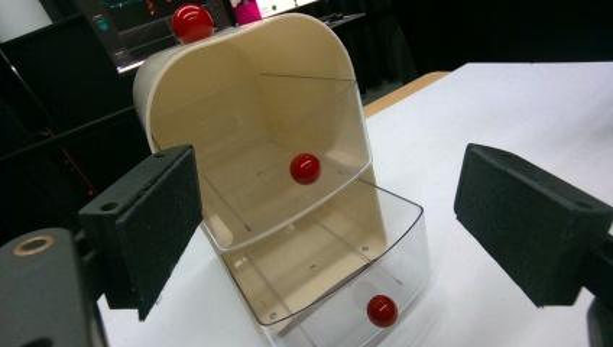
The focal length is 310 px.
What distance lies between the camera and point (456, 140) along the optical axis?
41.8 centimetres

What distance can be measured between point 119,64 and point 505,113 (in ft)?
5.150

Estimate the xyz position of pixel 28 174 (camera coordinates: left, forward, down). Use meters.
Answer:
(1.096, 1.226, 0.002)

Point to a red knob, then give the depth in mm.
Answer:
(383,310), 175 mm

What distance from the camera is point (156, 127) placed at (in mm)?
289

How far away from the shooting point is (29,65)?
160.2 cm

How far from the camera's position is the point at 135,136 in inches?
70.90

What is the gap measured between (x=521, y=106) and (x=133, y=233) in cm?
52.6

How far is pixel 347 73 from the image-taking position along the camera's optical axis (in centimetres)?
20.2

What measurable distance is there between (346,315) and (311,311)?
0.025 metres

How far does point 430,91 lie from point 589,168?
1.083 feet

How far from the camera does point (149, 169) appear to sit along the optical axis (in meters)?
0.080

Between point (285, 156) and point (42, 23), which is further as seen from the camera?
point (42, 23)

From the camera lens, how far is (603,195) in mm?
270

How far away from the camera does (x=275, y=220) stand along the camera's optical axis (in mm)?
197

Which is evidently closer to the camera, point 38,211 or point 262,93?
point 262,93

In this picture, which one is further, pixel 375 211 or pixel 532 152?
pixel 532 152

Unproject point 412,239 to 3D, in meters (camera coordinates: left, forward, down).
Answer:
(-0.066, 0.193, 0.040)
